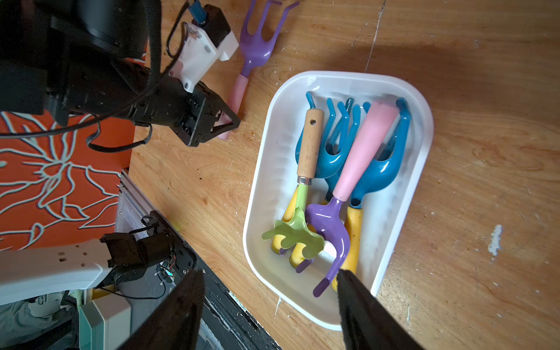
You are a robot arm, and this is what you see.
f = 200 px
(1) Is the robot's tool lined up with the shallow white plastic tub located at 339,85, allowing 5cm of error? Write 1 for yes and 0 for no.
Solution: 0
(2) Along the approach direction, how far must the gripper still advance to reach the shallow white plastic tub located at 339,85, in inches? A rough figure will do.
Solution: 6in
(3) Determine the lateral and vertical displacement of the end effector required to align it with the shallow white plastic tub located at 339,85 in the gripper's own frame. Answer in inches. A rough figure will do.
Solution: 3in to the right and 3in up
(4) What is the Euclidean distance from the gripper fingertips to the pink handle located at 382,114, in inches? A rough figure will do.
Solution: 7in
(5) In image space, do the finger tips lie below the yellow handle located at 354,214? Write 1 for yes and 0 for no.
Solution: 1
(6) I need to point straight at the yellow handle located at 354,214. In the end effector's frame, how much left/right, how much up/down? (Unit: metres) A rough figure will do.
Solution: 0.09m to the right and 0.05m down
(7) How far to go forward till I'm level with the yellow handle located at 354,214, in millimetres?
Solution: 118mm
